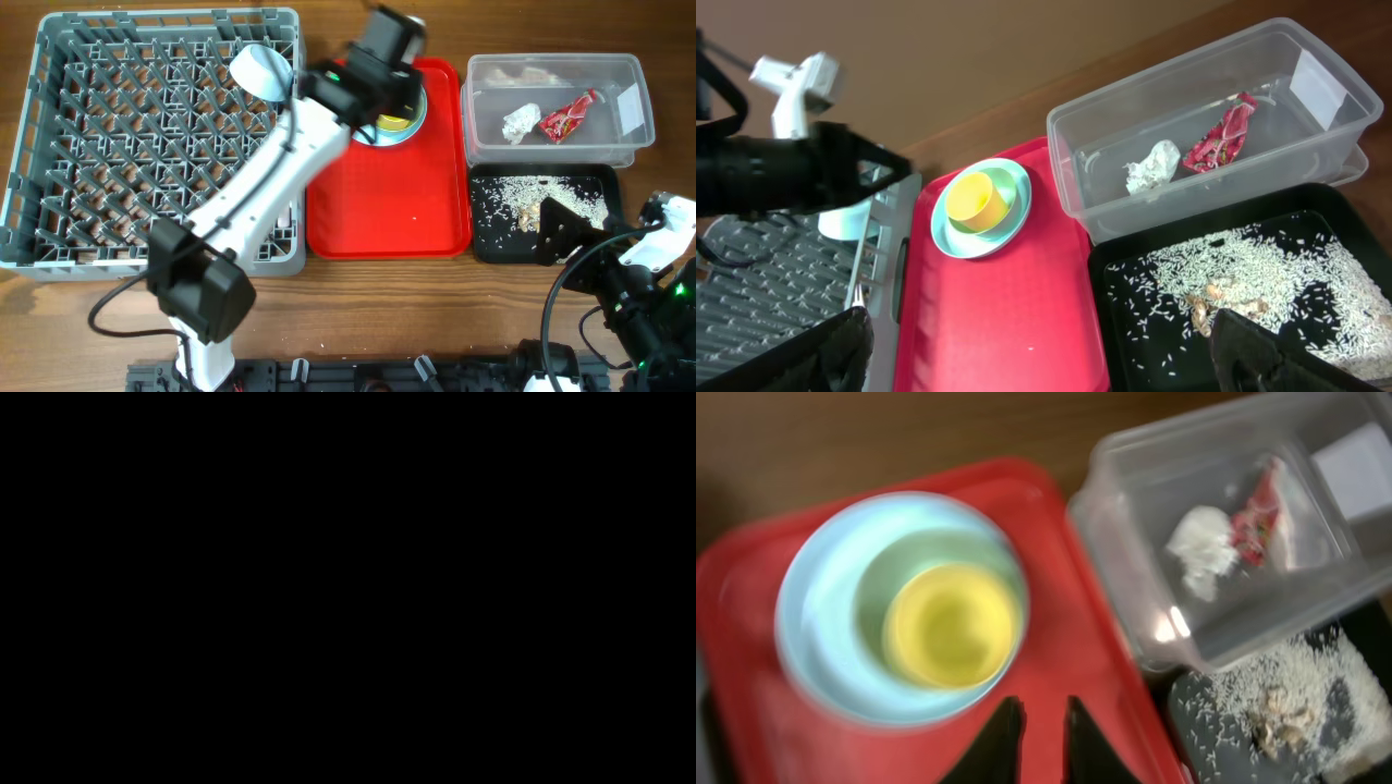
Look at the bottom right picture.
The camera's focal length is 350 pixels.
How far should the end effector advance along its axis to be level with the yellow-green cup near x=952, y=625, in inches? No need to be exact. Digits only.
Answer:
4
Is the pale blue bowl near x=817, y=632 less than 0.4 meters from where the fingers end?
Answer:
yes
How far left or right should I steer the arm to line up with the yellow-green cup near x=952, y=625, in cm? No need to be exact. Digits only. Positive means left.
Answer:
+6
